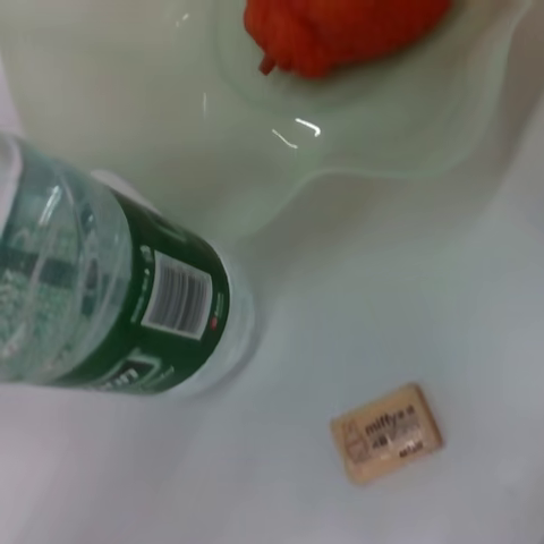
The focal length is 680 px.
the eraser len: 3.2 cm.
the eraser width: 2.2 cm.
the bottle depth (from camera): 17.2 cm.
